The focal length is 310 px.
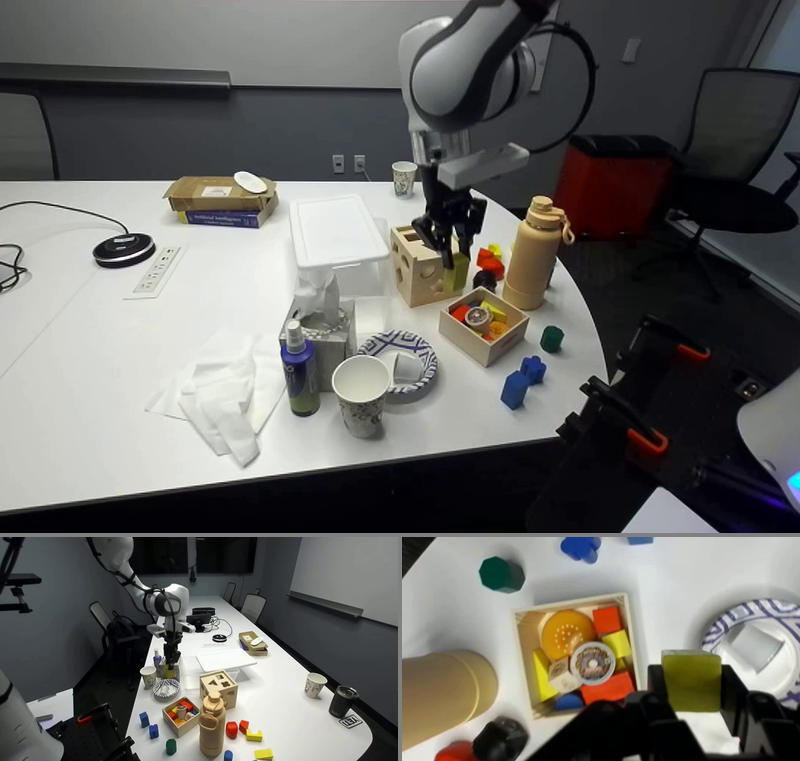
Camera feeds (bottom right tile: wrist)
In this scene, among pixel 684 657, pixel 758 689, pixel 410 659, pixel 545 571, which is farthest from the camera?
pixel 545 571

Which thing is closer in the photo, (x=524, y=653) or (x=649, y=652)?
(x=524, y=653)

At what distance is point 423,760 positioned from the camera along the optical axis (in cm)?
46.4

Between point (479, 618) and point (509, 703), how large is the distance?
0.392ft

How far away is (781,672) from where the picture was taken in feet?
1.194

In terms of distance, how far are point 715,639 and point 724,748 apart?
0.486 ft

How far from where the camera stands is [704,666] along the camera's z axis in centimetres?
15.2

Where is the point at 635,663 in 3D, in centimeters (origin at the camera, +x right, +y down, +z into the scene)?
(3.8, 1.5, 34.0)

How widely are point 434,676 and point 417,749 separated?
0.643 ft

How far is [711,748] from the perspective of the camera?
0.393m

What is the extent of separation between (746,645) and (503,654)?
30.8 cm

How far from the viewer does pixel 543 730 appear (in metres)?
0.430

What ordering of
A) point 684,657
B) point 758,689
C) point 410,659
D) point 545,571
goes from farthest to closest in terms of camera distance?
point 545,571, point 758,689, point 410,659, point 684,657

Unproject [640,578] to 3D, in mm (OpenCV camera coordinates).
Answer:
(51, -89, 391)

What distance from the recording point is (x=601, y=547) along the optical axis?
0.397 metres

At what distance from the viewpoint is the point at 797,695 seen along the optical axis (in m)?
0.347

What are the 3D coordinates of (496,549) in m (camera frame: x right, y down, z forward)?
(-0.134, -0.130, 0.420)

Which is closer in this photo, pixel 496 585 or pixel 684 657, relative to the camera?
pixel 684 657

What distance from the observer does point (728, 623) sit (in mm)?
346

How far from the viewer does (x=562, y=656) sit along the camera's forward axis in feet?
1.294

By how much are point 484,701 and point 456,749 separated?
73 millimetres

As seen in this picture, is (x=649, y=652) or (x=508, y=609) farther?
(x=508, y=609)

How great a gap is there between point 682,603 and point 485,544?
266mm
